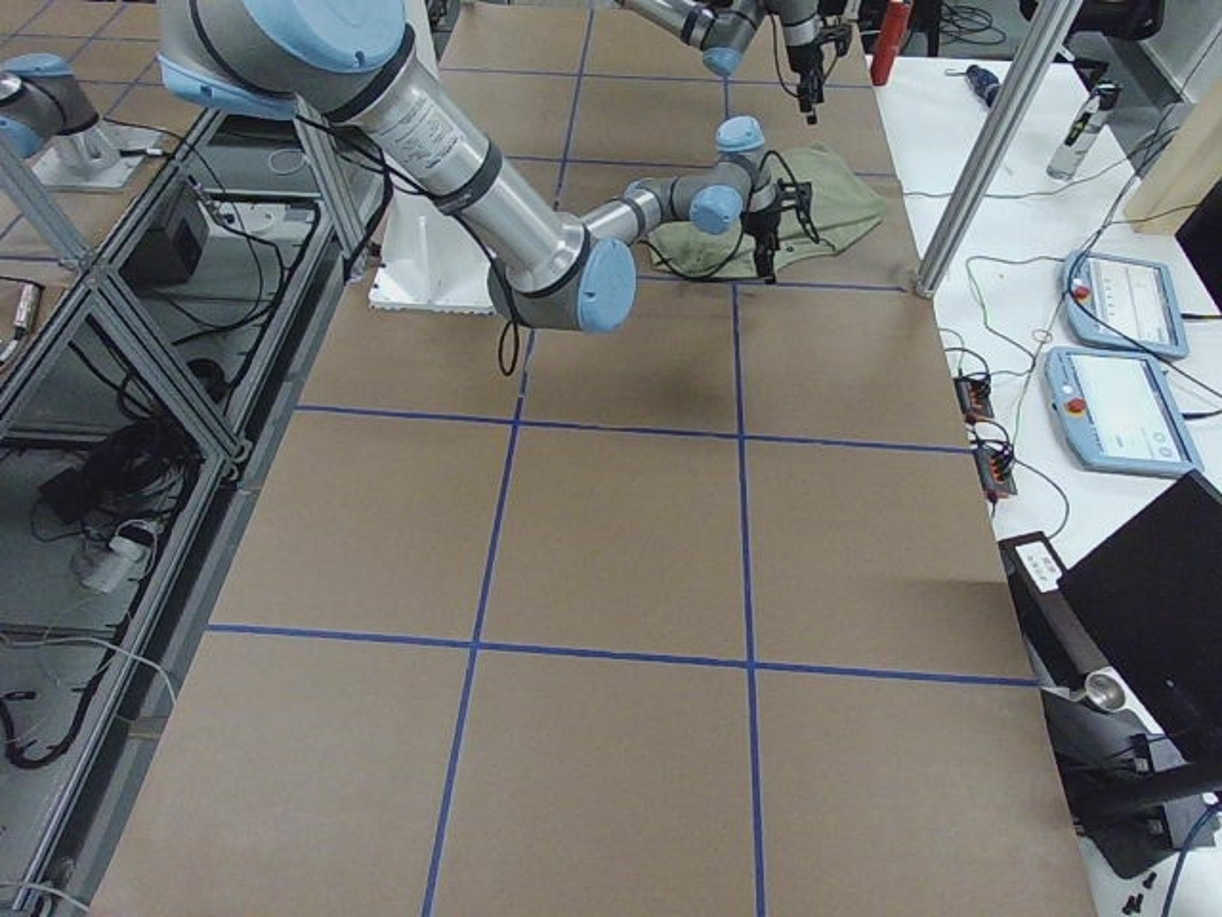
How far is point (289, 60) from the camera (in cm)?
57.9
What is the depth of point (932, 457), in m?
1.21
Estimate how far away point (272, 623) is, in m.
1.04
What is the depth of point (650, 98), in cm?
187.9
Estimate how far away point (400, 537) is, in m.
1.12
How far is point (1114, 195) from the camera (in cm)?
174.8
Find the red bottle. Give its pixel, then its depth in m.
(892, 29), 1.998 m
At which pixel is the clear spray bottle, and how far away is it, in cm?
(1081, 134), 176.7 cm
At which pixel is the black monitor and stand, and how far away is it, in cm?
(1125, 642), 93.4 cm
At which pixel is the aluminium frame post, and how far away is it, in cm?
(1047, 29), 101.5 cm
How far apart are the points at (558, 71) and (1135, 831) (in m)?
2.04
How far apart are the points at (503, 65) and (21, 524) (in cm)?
185.3
